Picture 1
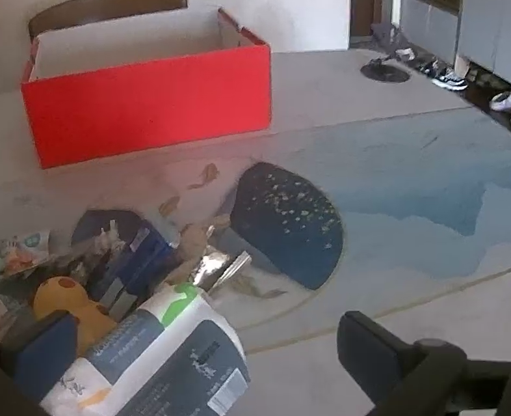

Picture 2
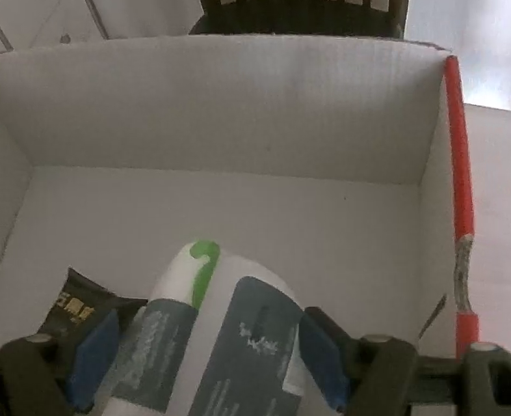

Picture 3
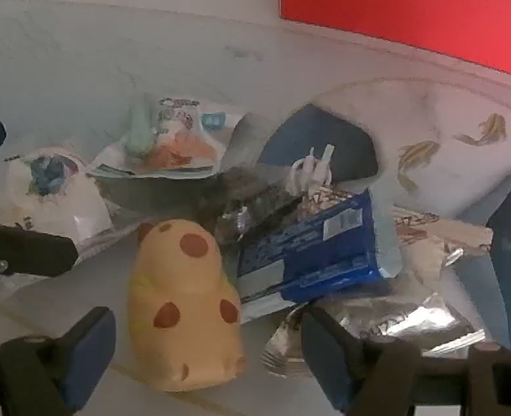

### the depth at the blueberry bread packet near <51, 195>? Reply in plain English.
The blueberry bread packet near <51, 195> is at a depth of 22.6 cm.

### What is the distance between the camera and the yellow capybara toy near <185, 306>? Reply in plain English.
The z-distance from the camera to the yellow capybara toy near <185, 306> is 18.7 cm.

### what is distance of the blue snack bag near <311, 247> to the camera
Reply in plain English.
The depth of the blue snack bag near <311, 247> is 20.6 cm.

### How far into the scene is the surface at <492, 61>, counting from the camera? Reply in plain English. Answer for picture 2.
The distance between the camera and the surface at <492, 61> comes out to 101.4 cm.

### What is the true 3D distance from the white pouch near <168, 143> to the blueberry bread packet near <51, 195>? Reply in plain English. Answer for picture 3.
Straight-line distance, the white pouch near <168, 143> to the blueberry bread packet near <51, 195>: 7.6 cm.

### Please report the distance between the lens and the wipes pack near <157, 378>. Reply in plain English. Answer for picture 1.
Along the camera's viewing axis, the wipes pack near <157, 378> is 24.6 cm out.

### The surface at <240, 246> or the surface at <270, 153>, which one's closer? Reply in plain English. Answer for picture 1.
The nearer to the camera, of the surface at <270, 153> and the surface at <240, 246>, is the surface at <240, 246>.

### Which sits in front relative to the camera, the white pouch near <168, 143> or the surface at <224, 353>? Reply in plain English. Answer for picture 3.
In the depth comparison of the white pouch near <168, 143> and the surface at <224, 353>, the closer one is the surface at <224, 353>.

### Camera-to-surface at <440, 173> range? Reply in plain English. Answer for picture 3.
The distance between the lens and the surface at <440, 173> is 28.8 cm.

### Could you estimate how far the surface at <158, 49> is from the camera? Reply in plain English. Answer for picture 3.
The camera sees the surface at <158, 49> at a depth of 36.8 cm.

